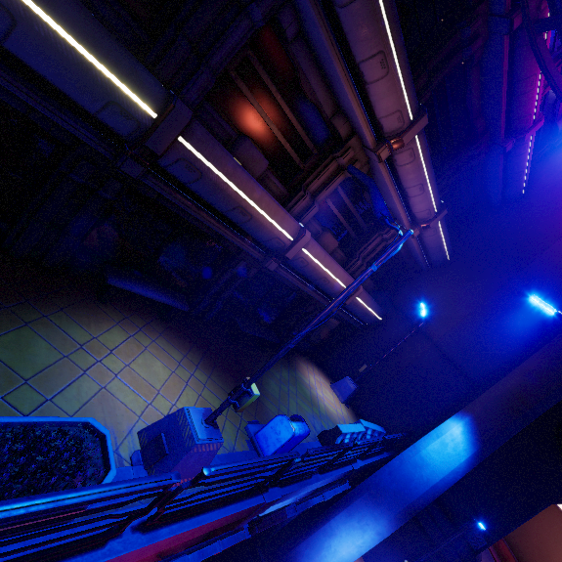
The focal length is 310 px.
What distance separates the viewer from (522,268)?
48.2ft

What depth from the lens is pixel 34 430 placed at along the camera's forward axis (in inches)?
146

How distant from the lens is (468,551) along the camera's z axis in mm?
13472

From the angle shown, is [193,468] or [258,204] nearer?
[193,468]

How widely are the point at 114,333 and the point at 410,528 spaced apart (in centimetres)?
1600

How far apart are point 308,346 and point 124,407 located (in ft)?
39.2

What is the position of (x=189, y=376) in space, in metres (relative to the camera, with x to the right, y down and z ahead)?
(-2.36, 2.46, 8.04)

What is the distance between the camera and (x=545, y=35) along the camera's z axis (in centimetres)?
921

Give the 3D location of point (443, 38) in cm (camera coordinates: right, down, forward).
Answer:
(448, -669, 861)

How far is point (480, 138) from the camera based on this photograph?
12.3 metres

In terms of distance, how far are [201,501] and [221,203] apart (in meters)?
6.02

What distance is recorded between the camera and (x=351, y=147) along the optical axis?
9.29m

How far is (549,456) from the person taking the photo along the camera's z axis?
1325cm

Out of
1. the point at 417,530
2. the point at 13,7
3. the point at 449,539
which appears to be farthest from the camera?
the point at 417,530

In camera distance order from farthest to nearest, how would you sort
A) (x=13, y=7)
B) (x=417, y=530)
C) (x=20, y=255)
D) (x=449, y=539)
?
(x=417, y=530) > (x=449, y=539) > (x=20, y=255) > (x=13, y=7)

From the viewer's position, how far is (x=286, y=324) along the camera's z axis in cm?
1423

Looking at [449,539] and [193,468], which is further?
[449,539]

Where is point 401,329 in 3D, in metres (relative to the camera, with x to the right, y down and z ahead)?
(6.37, 2.59, 16.59)

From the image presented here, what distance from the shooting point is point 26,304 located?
5960 millimetres

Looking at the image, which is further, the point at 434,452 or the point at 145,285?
the point at 434,452

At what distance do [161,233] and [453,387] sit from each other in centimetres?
1554

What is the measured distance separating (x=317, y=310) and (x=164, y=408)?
8896 mm

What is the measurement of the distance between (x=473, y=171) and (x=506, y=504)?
1467 centimetres
